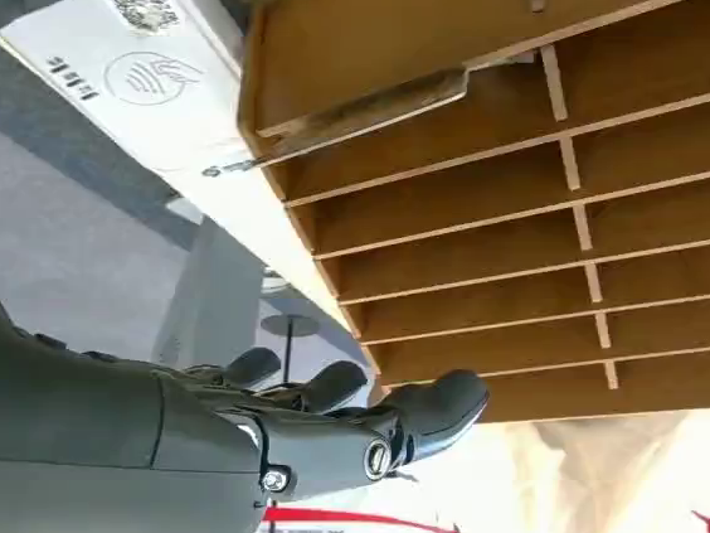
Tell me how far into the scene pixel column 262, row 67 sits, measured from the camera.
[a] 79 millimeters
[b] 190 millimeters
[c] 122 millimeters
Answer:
[b] 190 millimeters
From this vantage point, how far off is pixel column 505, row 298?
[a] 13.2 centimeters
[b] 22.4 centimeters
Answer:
[b] 22.4 centimeters
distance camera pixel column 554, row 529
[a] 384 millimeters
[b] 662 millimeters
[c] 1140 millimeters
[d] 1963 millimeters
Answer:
[b] 662 millimeters
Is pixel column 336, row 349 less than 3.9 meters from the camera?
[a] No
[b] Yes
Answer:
[b] Yes
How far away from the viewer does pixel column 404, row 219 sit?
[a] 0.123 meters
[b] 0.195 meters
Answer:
[b] 0.195 meters
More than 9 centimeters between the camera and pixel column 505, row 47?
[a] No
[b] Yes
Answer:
[b] Yes
